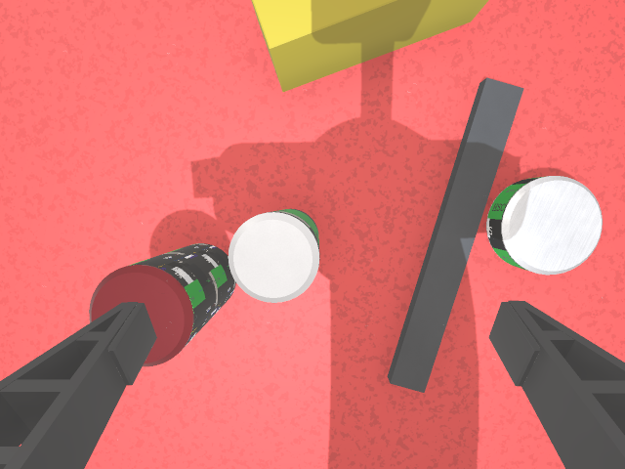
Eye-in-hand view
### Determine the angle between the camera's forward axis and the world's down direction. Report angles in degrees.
5 degrees.

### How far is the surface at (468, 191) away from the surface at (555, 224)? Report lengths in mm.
74 mm.

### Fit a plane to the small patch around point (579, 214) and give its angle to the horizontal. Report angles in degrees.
0 degrees.

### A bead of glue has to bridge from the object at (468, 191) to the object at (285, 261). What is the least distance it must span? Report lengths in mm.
102 mm.

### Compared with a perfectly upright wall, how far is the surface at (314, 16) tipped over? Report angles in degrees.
90 degrees.

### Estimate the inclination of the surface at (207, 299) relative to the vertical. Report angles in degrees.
0 degrees.

